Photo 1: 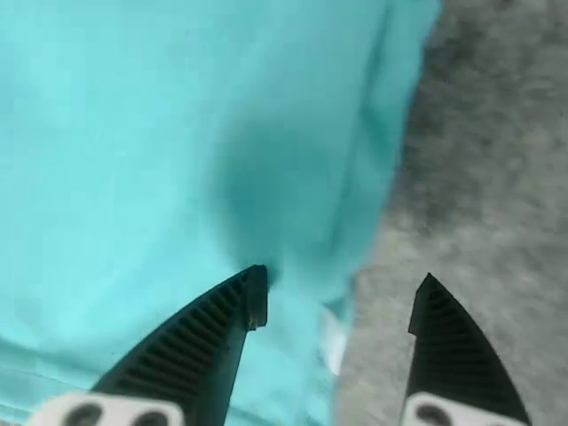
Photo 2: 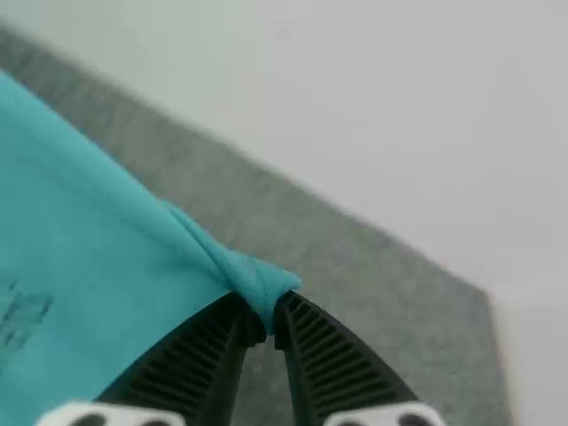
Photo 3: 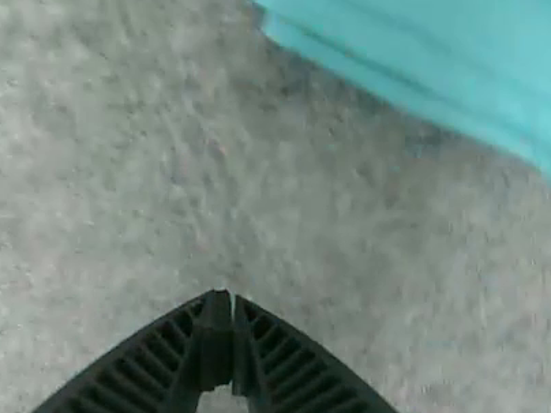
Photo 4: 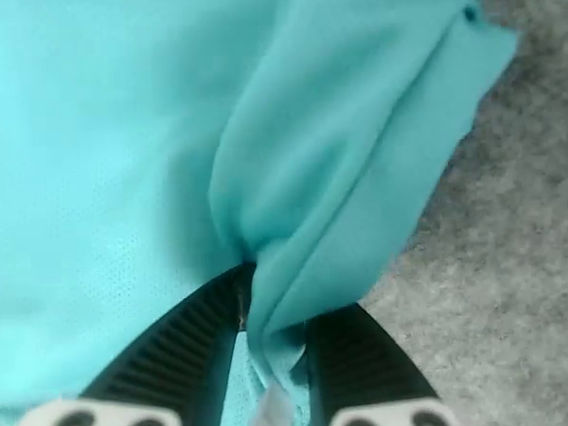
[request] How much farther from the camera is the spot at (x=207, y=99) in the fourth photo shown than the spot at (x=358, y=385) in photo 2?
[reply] 2.9 centimeters.
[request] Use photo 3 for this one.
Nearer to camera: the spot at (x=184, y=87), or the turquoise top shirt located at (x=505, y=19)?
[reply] The turquoise top shirt located at (x=505, y=19).
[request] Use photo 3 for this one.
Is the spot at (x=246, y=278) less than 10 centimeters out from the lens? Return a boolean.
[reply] False
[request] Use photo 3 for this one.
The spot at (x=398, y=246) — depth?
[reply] 25.1 centimeters.
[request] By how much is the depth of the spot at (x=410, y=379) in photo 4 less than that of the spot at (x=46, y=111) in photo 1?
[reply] 5.7 centimeters.
